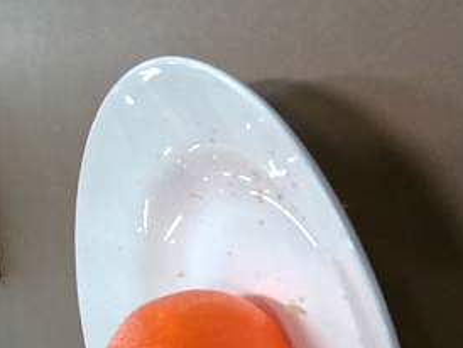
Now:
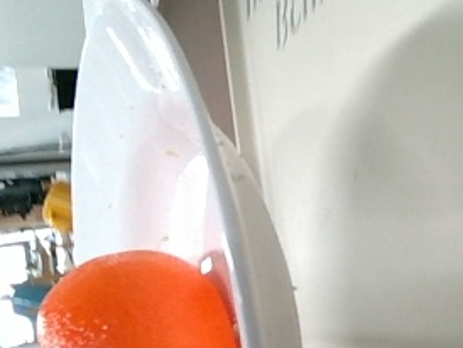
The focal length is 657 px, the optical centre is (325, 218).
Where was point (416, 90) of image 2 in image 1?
out of view
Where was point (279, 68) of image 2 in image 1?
out of view
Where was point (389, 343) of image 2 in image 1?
out of view
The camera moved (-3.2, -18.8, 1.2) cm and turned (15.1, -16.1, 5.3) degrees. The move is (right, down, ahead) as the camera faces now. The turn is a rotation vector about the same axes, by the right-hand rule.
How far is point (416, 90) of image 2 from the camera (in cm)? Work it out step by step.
Same point in image 1: out of view, so can't triangulate
Depth ≈ 24.8 cm
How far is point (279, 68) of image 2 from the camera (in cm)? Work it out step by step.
Same point in image 1: out of view, so can't triangulate
Depth ≈ 37.1 cm
